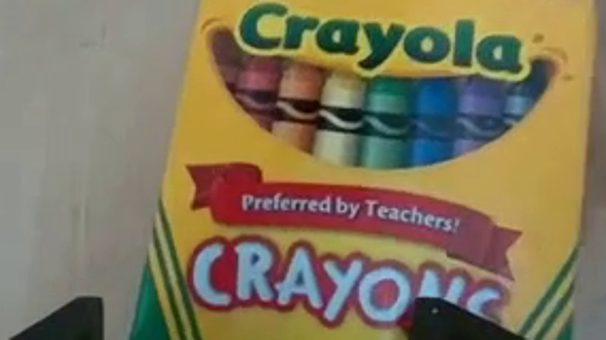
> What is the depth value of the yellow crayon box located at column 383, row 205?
approximately 11.8 cm
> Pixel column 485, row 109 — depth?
approximately 12.3 cm
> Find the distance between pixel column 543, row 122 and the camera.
approximately 12.3 cm
